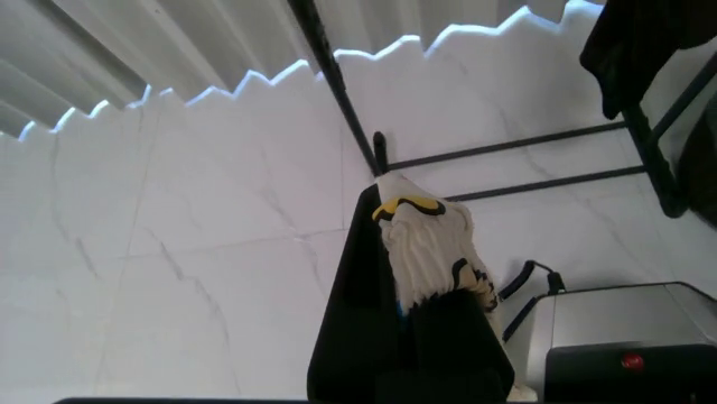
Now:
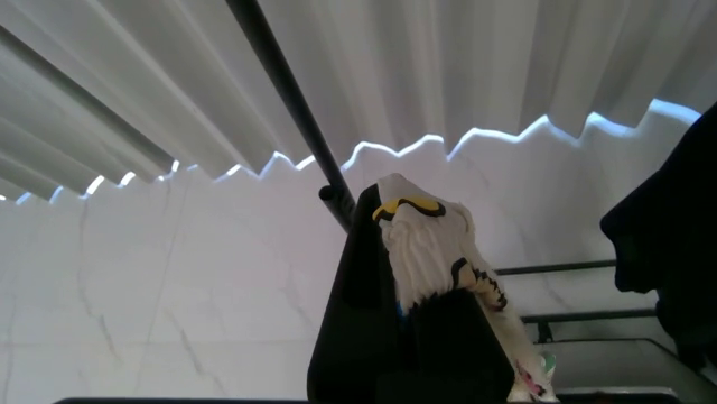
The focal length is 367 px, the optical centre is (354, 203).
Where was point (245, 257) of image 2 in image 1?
[223, 169]
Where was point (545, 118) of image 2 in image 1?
[525, 8]
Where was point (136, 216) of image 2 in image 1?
[109, 144]
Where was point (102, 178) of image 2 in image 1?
[73, 109]
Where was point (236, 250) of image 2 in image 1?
[214, 164]
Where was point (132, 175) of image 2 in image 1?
[105, 103]
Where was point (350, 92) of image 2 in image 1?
out of view
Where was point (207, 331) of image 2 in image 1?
[187, 240]
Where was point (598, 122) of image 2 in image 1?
[578, 8]
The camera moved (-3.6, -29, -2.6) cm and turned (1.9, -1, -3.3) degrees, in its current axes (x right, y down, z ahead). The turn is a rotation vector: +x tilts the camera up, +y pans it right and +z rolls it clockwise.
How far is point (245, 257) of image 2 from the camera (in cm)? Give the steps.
Same point in image 1: (223, 169)
Lens distortion: small
Without the rotation = (223, 169) rotated by (-1.9, 1, 3.3) degrees = (232, 174)
Disparity in y = 174 − 257 = -83 px
Pixels from centre = 174 − 203 = -29 px
Depth = (focal length × move down − pixels from centre × move ahead) / disparity = (367 × (-29) − (-29) × (-2.6)) / (-83) = (-10643 − 75.4) / (-83) = -10718.4 / (-83) = 129.1 cm
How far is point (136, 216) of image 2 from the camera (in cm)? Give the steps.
Same point in image 1: (109, 144)
Lens distortion: small
Without the rotation = (109, 144) rotated by (-1.9, 1, 3.3) degrees = (123, 143)
Disparity in y = 143 − 216 = -73 px
Pixels from centre = 143 − 203 = -60 px
Depth = (focal length × move down − pixels from centre × move ahead) / disparity = (367 × (-29) − (-60) × (-2.6)) / (-73) = (-10643 − 156) / (-73) = -10799 / (-73) = 147.9 cm
